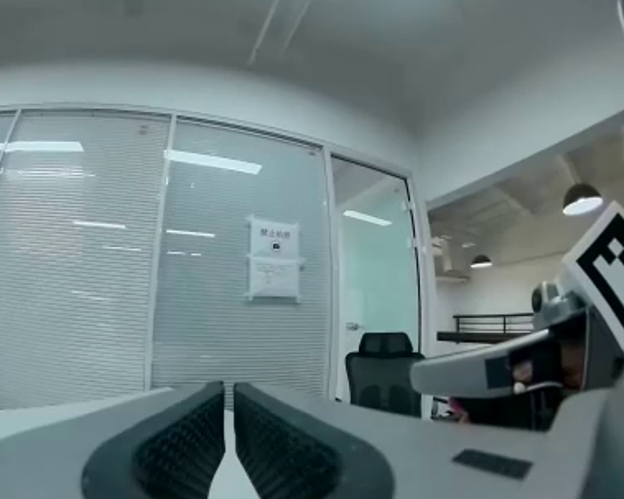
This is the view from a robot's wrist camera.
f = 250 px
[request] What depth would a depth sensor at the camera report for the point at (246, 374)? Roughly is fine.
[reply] Close to 4 feet.
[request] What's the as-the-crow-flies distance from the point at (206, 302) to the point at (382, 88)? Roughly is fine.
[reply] It's about 9 feet.
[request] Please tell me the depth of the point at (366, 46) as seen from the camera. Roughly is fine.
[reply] It's 7 feet away.
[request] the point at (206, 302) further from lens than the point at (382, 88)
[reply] No
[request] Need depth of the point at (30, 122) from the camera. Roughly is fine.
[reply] Roughly 3 feet from the viewpoint.
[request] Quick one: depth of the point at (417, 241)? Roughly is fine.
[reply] Somewhere near 7 feet.
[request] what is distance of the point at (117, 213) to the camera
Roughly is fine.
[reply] I'd say 3 feet.
